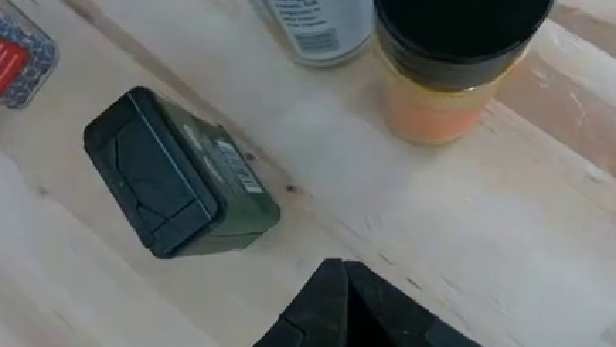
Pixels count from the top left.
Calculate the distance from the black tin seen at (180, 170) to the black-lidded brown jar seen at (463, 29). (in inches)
Estimated: 3.9 inches.

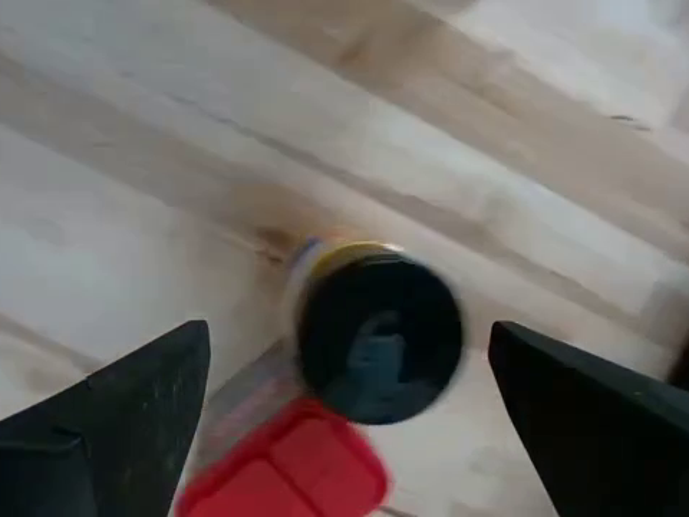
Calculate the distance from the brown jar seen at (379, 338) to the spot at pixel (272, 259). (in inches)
Estimated: 4.5 inches.

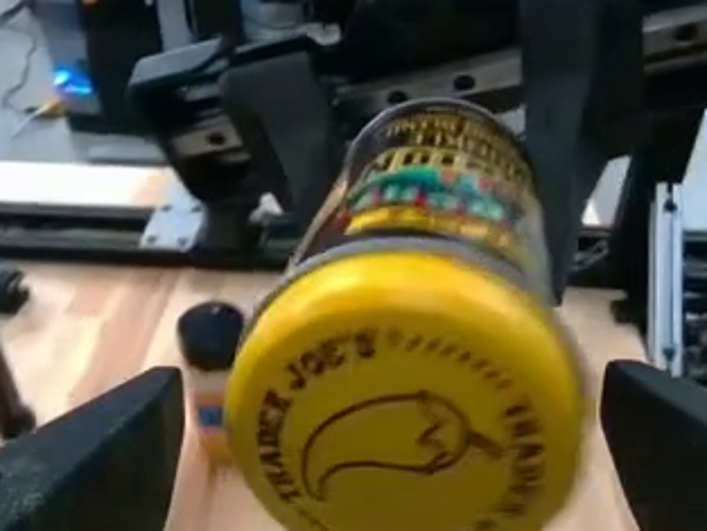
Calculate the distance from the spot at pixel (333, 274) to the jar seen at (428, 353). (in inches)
Estimated: 0.6 inches.

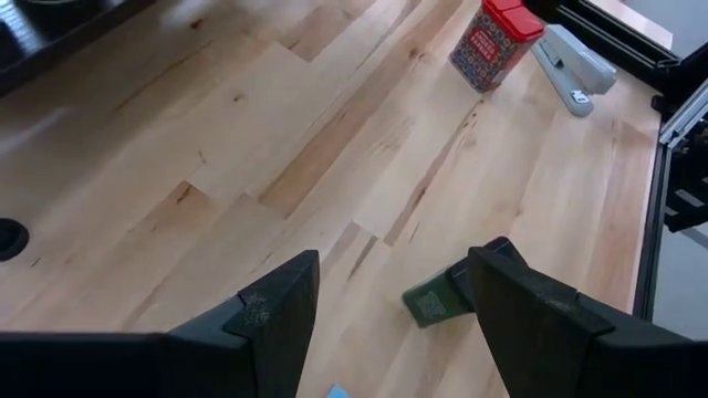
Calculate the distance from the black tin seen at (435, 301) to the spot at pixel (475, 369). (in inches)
Estimated: 3.3 inches.

